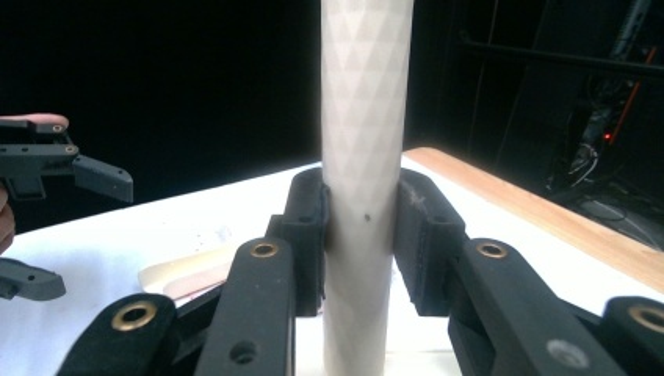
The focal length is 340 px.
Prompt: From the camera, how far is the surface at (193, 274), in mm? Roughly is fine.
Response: 292mm.

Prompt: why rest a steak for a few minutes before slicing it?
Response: Resting helps the meat hold on to more of its juices when it's cut.

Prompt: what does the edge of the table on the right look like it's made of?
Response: Light wood or wood-effect board

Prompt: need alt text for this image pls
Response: A dark gripper holds a pale upright cylinder with a faceted pattern over a white table, with another gripper at the left.

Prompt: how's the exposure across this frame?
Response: The table is very bright and washed out while the background is almost black.

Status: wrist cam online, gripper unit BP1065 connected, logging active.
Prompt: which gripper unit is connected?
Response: BP1065

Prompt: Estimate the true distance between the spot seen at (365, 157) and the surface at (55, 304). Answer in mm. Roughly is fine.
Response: 304mm.

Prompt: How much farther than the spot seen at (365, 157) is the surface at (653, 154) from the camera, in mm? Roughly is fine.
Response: 1285mm.

